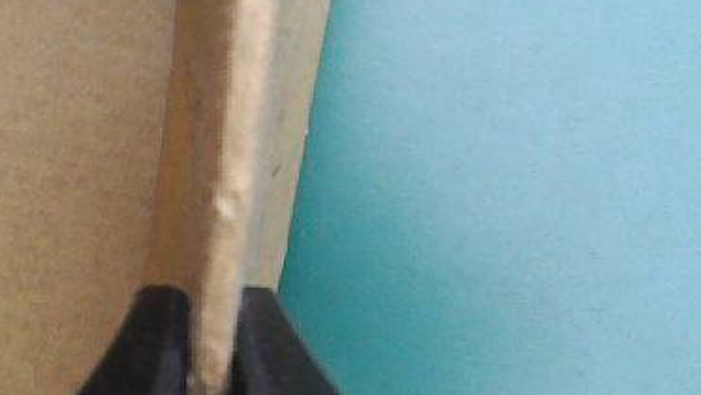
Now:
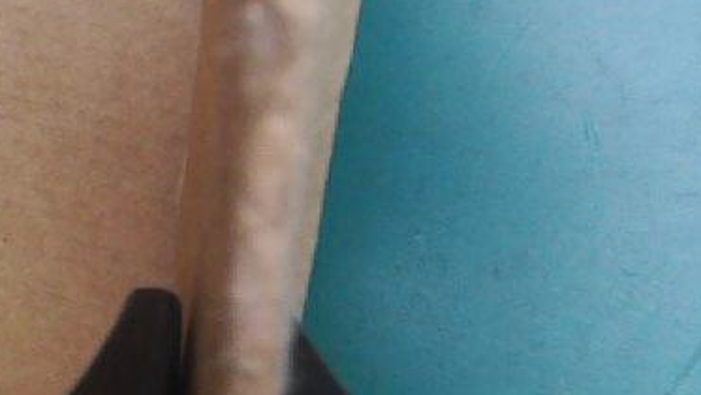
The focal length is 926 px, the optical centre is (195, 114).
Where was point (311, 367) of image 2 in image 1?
on the gripper
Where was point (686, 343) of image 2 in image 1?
out of view
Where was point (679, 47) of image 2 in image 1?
out of view
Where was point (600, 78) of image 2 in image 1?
out of view
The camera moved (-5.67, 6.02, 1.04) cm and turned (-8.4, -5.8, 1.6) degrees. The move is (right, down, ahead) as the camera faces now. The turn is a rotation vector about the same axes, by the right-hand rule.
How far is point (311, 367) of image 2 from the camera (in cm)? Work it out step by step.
Match in image 1: it moves with the camera, so can't triangulate
Depth ≈ 9.7 cm
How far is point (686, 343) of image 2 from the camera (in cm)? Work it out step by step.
Match in image 1: out of view, so can't triangulate
Depth ≈ 20.8 cm
